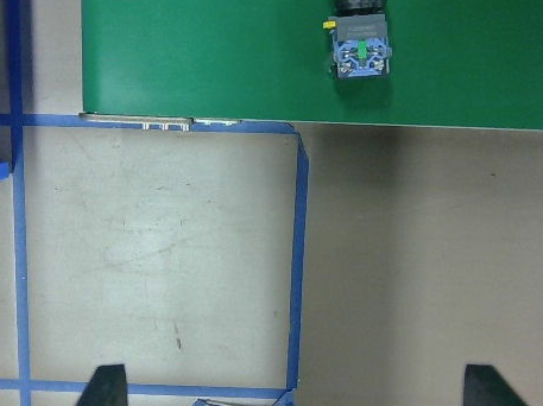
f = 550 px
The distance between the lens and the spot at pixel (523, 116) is 38.9 centimetres.
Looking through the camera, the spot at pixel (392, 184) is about 46.7 centimetres away.
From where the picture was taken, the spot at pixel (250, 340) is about 49.4 centimetres away.
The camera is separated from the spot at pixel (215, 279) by 48.2 centimetres.
